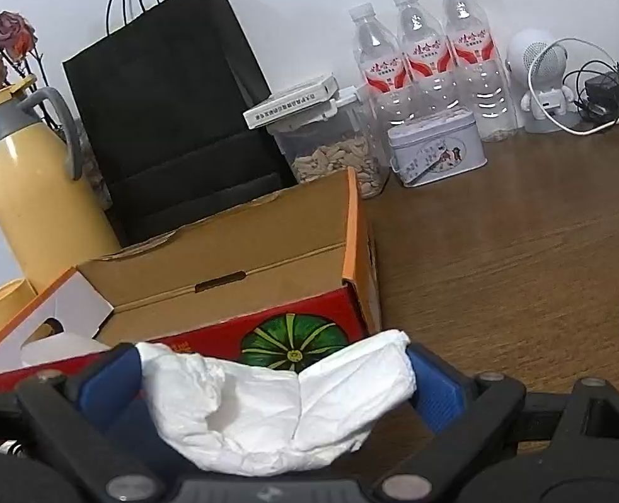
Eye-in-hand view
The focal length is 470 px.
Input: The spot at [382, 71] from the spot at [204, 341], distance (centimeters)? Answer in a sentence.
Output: The real-world distance between the spot at [382, 71] and the spot at [204, 341] is approximately 45.7 cm.
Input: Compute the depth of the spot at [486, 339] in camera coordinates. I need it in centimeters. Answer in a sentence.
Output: The distance between the camera and the spot at [486, 339] comes out to 24.8 cm.
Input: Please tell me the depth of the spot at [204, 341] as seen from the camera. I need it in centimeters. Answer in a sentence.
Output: Seen from the camera, the spot at [204, 341] lies at a depth of 22.9 cm.
